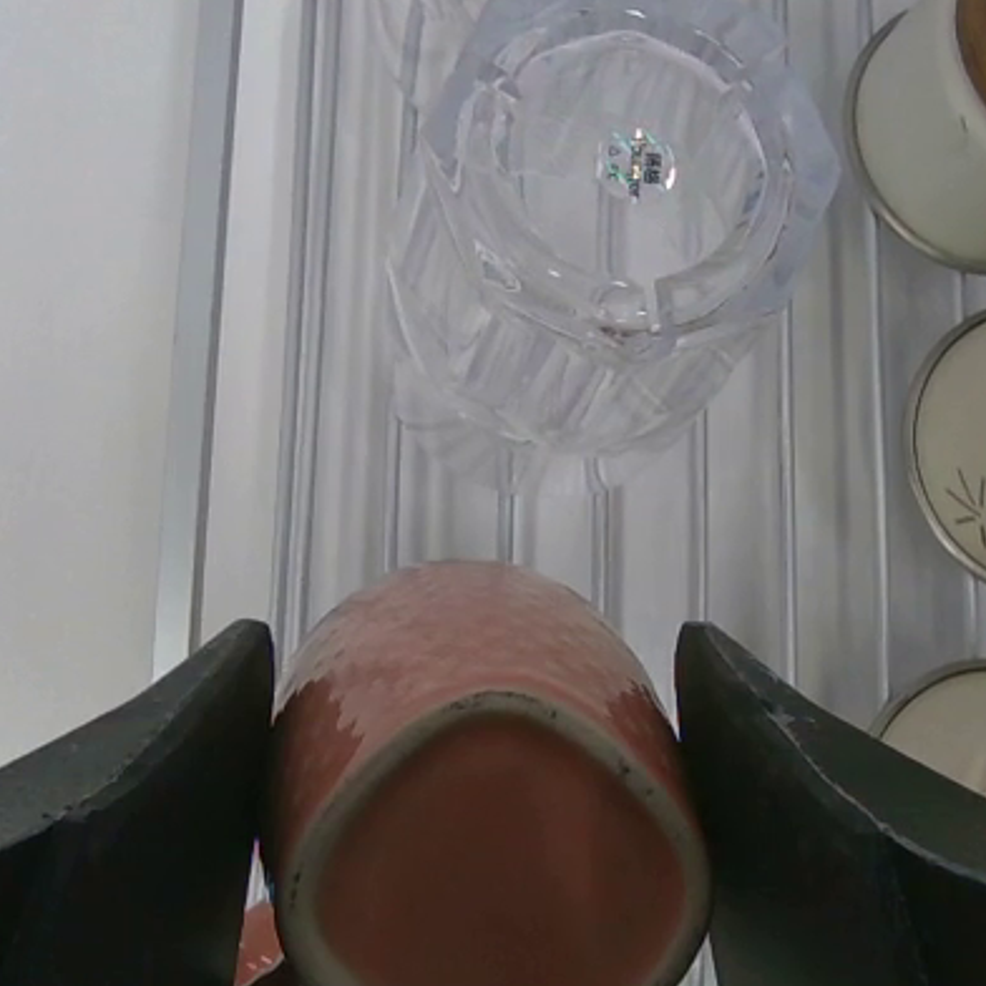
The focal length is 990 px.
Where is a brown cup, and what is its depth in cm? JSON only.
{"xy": [486, 864], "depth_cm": 10.6}
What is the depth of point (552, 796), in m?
0.107
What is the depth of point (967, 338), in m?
0.239
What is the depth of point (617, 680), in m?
0.120
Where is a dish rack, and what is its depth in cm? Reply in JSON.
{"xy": [770, 526], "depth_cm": 28.4}
